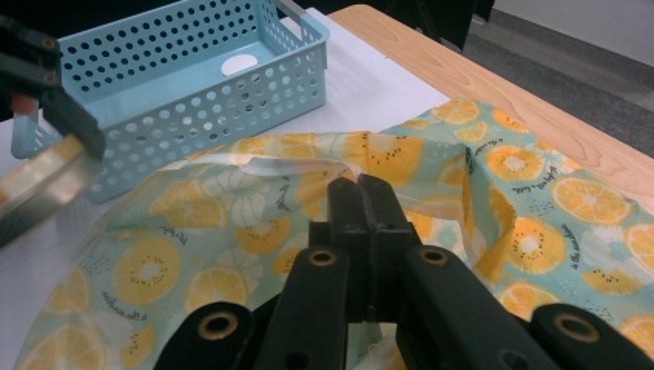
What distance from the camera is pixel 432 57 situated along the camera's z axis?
1.517 feet

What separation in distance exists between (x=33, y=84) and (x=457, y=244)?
28.6 cm

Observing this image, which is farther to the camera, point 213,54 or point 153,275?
point 213,54

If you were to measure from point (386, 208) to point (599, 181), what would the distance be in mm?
278

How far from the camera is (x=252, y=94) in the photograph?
1.079ft

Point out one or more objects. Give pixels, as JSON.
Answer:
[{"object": "bag", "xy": [370, 154]}]

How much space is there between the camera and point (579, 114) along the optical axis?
1.213 metres

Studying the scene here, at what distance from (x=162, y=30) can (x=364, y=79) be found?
10.54 inches

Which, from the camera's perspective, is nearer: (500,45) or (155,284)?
(155,284)

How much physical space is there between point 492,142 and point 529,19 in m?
1.577

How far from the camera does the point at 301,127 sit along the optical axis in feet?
1.226

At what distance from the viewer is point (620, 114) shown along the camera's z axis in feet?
3.909

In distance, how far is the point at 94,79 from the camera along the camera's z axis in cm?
42.6

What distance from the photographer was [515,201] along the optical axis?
0.908 ft

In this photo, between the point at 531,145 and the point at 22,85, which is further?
the point at 531,145

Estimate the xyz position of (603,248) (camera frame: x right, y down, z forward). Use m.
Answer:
(0.200, 0.046, 0.239)

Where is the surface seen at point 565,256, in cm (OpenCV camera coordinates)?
(17.6, 5.3, 24.5)

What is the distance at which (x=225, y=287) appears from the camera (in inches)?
9.86
